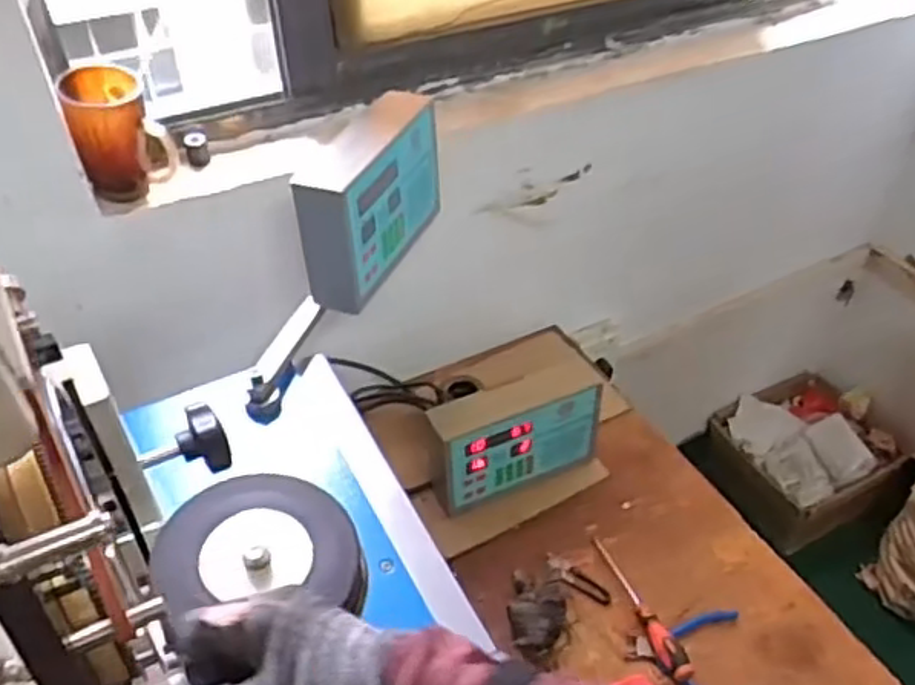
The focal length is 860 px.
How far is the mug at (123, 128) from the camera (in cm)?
89.8
